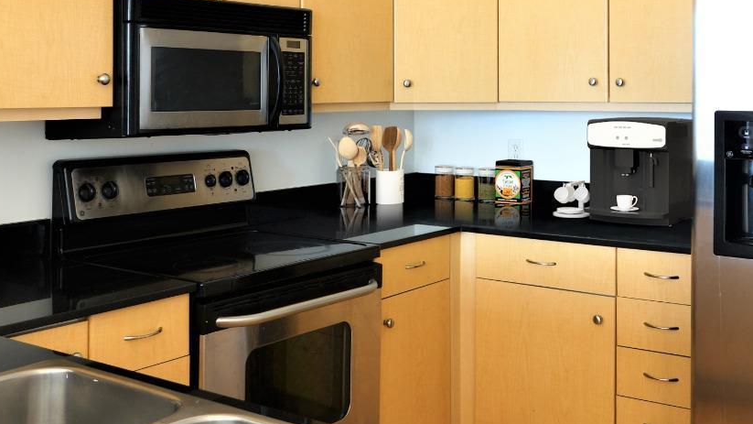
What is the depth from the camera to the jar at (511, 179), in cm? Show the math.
Edge pixels: (512, 158), (512, 205)
Actual size across the view ~ 20.2 cm
Size in pixels = 205 - 158 = 47 px
Focal length ~ 920 px
Depth = focal length * actual size / size in pixels = 920 * 20.2 / 47 = 395.4 cm
